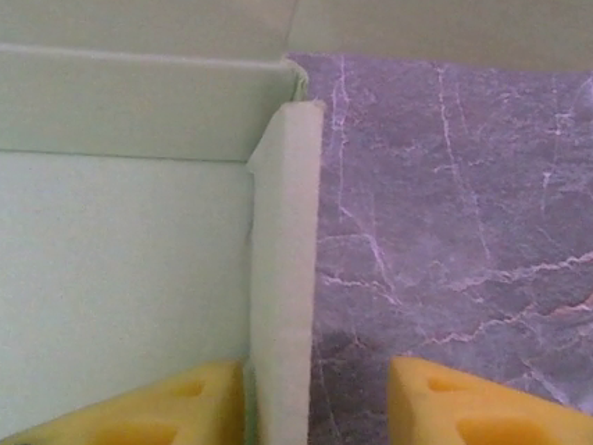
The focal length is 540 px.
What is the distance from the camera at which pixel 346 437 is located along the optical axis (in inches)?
4.25

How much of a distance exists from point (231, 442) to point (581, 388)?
0.077 meters

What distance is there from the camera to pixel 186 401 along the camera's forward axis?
0.255 ft

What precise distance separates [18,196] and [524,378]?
107 millimetres

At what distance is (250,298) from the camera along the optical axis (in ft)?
0.350

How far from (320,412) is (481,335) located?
0.037m

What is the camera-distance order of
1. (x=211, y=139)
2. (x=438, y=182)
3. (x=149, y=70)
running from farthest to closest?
(x=438, y=182) → (x=211, y=139) → (x=149, y=70)

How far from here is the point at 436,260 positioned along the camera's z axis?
0.375 feet

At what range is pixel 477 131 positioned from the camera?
11.9 cm

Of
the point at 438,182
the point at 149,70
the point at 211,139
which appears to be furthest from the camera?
the point at 438,182

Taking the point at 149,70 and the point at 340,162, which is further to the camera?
the point at 340,162

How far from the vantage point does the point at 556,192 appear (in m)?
0.120

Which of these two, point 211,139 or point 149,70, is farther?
point 211,139

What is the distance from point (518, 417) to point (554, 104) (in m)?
0.080

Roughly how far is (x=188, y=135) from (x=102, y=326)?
1.53 inches

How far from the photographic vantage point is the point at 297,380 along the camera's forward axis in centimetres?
6.7

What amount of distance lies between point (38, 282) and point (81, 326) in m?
0.011

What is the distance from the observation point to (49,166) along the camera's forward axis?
0.104 metres

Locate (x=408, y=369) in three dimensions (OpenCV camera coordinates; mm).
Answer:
(17, 23, 86)

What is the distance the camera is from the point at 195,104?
8.2cm

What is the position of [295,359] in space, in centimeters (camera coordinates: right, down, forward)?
(0.0, 1.6, 6.6)

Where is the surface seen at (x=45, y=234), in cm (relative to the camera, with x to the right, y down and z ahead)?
(-4.7, 0.2, 10.2)

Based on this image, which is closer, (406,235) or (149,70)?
(149,70)
